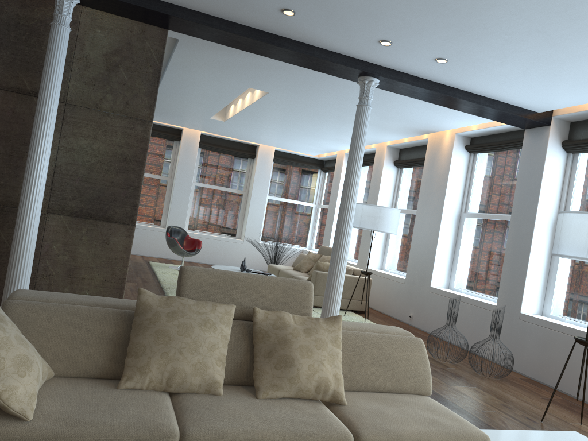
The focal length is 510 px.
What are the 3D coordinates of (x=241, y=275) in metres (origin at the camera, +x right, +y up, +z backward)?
(-0.29, -0.31, -2.86)

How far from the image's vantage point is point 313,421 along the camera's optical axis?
92.2 inches

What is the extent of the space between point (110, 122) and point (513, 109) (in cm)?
433

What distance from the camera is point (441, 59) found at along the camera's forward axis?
4.70 meters

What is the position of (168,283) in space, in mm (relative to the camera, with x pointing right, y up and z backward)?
(-1963, -993, -7968)

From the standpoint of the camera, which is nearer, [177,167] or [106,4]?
[106,4]

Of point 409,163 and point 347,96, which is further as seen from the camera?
point 409,163

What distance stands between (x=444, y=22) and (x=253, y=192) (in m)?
8.60

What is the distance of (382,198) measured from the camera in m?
9.60

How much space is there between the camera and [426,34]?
4231 mm

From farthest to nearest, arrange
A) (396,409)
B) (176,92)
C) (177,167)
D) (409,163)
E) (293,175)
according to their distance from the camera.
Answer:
1. (293,175)
2. (177,167)
3. (409,163)
4. (176,92)
5. (396,409)

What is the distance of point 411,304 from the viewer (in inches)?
315

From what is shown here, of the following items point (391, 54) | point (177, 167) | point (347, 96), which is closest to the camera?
point (391, 54)

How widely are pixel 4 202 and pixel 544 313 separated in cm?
586

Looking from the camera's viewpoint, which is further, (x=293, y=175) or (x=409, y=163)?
(x=293, y=175)

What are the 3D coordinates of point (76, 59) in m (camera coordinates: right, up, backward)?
(-1.97, 1.46, -4.63)

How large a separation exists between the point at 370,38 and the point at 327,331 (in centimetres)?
284

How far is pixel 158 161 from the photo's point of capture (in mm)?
11815

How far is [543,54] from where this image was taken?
4.23 metres

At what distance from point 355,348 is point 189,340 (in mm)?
1012

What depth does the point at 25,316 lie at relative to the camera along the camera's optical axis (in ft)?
7.82

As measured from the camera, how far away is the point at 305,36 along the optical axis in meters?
4.72

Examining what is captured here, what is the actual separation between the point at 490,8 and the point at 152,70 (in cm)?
301
